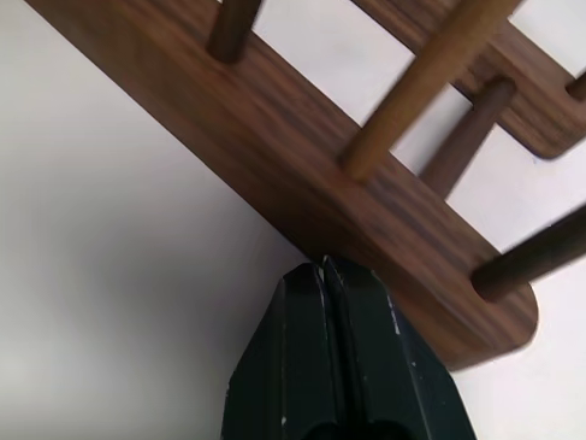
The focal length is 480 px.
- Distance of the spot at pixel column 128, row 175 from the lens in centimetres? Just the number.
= 10.4
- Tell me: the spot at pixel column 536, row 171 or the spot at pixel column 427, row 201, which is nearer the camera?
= spot at pixel column 427, row 201
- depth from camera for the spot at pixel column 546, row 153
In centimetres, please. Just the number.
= 17.9
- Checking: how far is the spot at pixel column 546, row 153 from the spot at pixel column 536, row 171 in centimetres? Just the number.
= 1.1
